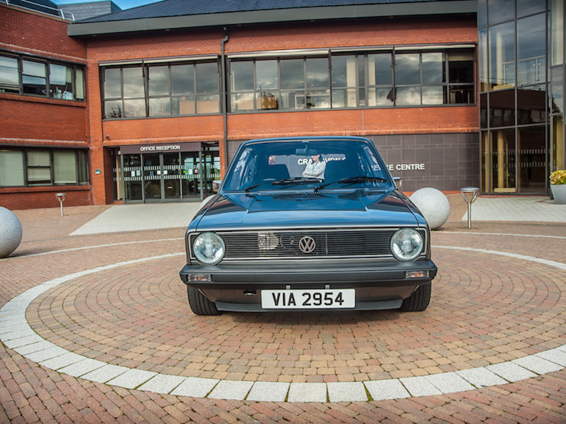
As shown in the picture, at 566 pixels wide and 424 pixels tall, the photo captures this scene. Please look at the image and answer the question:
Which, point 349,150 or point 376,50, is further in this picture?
point 376,50

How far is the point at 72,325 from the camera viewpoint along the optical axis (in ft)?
14.0

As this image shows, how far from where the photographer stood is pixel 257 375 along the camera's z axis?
119 inches

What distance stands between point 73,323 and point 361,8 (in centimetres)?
1983

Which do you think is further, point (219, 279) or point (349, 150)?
point (349, 150)

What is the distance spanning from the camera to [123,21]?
69.8 ft

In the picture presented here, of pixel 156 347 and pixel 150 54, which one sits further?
pixel 150 54

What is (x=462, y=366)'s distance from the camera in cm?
305

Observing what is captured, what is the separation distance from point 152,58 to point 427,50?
1307cm

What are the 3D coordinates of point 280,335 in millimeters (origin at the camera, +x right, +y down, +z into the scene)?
(-19, 1039, 3797)

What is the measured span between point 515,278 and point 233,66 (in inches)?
738

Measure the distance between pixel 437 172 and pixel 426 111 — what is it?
9.38 feet

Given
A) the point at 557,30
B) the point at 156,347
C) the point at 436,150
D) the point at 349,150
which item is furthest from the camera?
the point at 436,150

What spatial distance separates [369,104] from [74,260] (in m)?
16.4

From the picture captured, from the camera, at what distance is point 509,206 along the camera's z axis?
1593 cm

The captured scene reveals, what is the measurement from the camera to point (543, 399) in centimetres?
260

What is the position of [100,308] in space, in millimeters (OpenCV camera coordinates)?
(-1932, 1024, 4796)

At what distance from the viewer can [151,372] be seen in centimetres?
313

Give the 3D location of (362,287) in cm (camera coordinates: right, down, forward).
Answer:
(59, 55, 332)

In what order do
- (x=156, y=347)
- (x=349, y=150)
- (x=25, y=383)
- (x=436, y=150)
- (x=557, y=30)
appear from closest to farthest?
1. (x=25, y=383)
2. (x=156, y=347)
3. (x=349, y=150)
4. (x=557, y=30)
5. (x=436, y=150)

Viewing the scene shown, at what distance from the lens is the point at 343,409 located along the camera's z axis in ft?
8.35

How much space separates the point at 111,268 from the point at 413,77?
1807cm

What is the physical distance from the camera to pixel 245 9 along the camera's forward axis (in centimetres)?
2243
